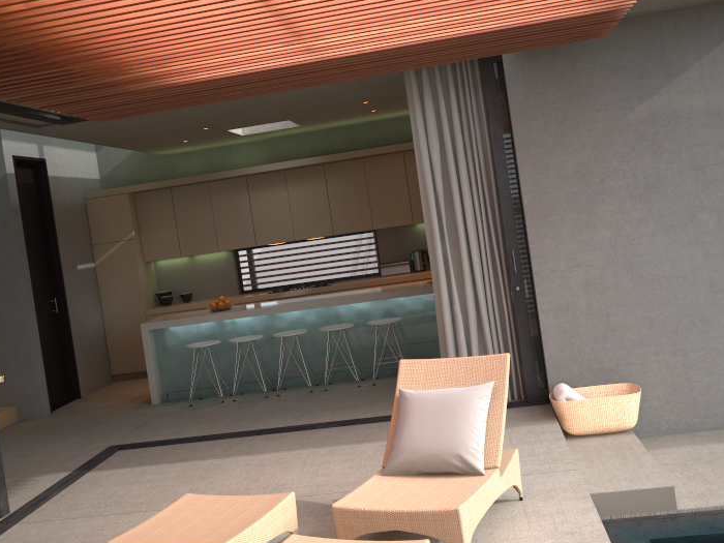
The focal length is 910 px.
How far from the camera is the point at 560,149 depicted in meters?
7.24

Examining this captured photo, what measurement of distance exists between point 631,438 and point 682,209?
180cm

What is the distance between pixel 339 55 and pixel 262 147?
6590 millimetres

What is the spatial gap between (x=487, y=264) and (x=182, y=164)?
6.09m

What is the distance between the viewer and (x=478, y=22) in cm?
546

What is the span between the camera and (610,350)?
7313mm

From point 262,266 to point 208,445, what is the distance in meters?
5.12

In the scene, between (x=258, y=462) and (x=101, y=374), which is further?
(x=101, y=374)

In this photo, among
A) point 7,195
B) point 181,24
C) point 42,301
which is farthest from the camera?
point 42,301

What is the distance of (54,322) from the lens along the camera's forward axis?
36.1 ft

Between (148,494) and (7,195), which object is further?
(7,195)

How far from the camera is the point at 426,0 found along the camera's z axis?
15.5 feet

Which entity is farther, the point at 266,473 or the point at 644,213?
the point at 644,213

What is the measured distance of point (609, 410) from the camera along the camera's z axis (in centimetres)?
692

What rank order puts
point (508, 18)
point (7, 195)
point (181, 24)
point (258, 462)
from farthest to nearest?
point (7, 195), point (258, 462), point (508, 18), point (181, 24)

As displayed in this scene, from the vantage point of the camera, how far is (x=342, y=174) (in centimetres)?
1187

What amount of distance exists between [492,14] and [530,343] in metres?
3.13

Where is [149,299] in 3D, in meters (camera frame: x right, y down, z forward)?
(-2.88, 0.38, 12.29)

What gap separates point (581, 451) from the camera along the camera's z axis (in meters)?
6.67

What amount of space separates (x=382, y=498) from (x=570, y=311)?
3095 millimetres

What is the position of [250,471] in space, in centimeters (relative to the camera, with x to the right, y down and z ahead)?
(-82, 147, 673)

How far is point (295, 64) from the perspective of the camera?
5.93 metres

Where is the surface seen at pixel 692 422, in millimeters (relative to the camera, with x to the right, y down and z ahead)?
(2569, 1172, 7284)
